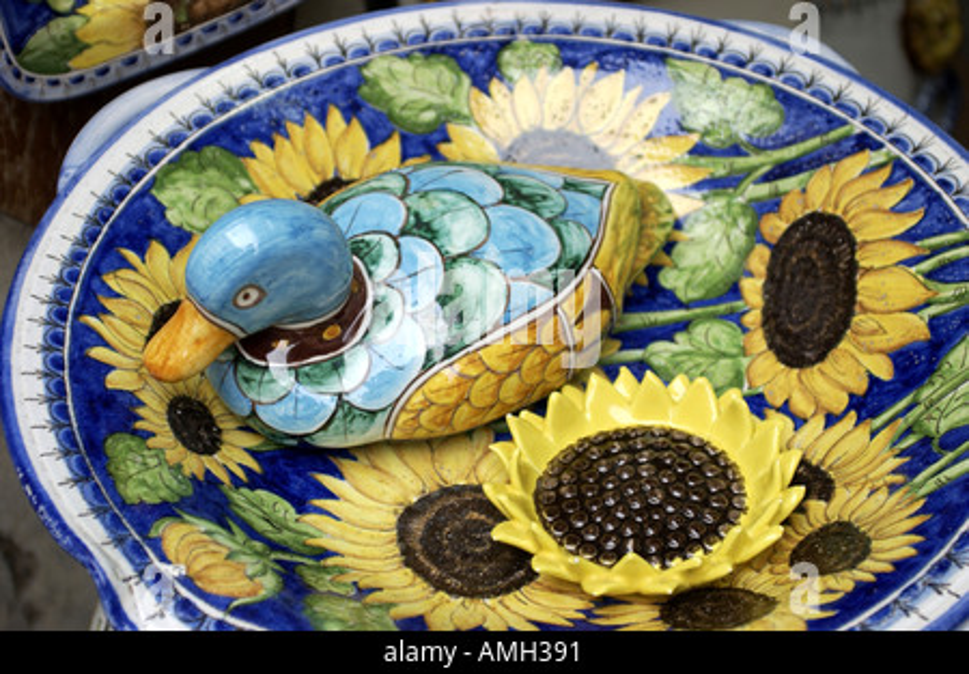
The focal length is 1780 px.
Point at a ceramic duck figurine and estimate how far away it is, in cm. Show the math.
Location: (408, 298)
Edge pixels: (145, 358), (662, 242)
Apparent span = sqrt((662 - 145)^2 + (358 - 242)^2) = 530 px
True span ≈ 22.7 cm
Depth = focal length * true span / apparent span = 1780 * 22.7 / 530 = 76.2 cm
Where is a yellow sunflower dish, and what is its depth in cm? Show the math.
Location: (644, 485)
Edge pixels: (485, 492), (802, 487)
Apparent span = sqrt((802 - 485)^2 + (492 - 487)^2) = 317 px
True span ≈ 13.5 cm
Depth = focal length * true span / apparent span = 1780 * 13.5 / 317 = 75.8 cm
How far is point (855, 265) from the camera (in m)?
0.826
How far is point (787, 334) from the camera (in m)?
0.829
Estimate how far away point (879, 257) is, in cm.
82.2
